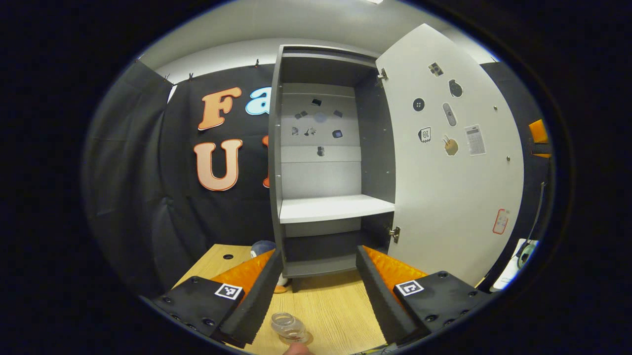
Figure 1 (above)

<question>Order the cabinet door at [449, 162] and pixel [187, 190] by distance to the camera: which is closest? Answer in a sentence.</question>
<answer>Between the cabinet door at [449, 162] and pixel [187, 190], the lens is nearest to the cabinet door at [449, 162].</answer>
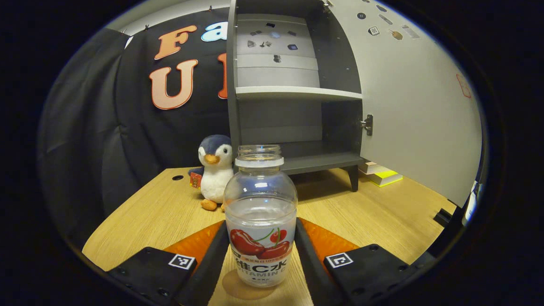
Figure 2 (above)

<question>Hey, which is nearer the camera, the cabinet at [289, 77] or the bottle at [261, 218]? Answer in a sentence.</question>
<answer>When the cabinet at [289, 77] and the bottle at [261, 218] are compared by distance to the camera, the closer is the bottle.</answer>
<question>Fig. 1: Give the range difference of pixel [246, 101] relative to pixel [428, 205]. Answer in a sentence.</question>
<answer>Compared with pixel [428, 205], pixel [246, 101] is farther from the lens by 20.1 in.</answer>
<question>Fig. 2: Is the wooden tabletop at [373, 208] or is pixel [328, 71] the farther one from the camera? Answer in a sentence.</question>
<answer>Of the wooden tabletop at [373, 208] and pixel [328, 71], the more remote from the camera is pixel [328, 71].</answer>
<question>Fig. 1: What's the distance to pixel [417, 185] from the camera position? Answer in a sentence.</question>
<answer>Along the camera's viewing axis, pixel [417, 185] is 13.5 in out.</answer>
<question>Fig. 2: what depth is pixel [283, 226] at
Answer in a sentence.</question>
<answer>Pixel [283, 226] lies at roughly 4.1 in from the camera.</answer>
